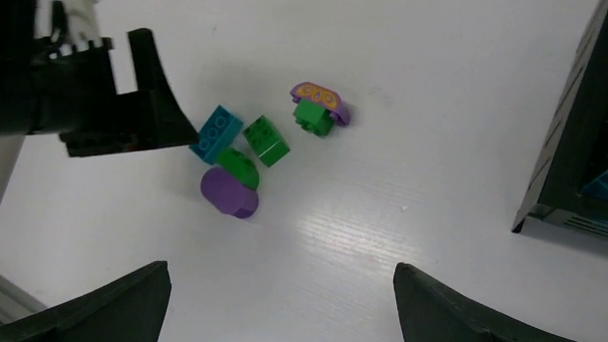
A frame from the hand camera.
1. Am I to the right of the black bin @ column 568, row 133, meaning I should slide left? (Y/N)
N
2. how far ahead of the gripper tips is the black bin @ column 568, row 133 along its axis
10.1 centimetres
